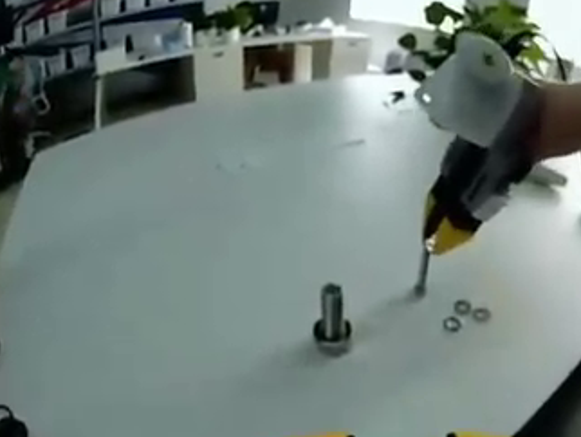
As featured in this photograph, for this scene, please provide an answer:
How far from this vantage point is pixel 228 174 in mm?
686

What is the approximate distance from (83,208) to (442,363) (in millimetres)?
638

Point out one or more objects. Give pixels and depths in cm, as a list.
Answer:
- thick threaded stud (331, 313): 31.7 cm
- white table (172, 241): 51.8 cm
- thin upright pin (423, 269): 39.1 cm

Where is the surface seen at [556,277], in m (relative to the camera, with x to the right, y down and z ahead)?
(0.332, 0.069, 0.392)

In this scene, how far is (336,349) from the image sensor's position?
0.334 m

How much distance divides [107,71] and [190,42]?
908mm

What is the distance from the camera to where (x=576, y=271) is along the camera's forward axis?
0.396m

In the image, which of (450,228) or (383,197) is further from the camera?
(383,197)

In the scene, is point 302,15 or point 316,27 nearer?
point 316,27

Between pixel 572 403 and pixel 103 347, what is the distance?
1.580 ft

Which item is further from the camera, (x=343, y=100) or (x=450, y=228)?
(x=343, y=100)

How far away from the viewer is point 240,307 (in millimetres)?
400

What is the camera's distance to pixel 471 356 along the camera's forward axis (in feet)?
1.028

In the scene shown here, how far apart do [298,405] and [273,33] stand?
3.841 metres

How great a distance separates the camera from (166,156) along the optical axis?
795mm

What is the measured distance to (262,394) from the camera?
307 mm

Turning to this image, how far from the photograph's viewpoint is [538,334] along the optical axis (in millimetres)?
320

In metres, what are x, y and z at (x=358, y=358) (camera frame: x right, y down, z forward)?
(0.059, 0.128, 0.329)
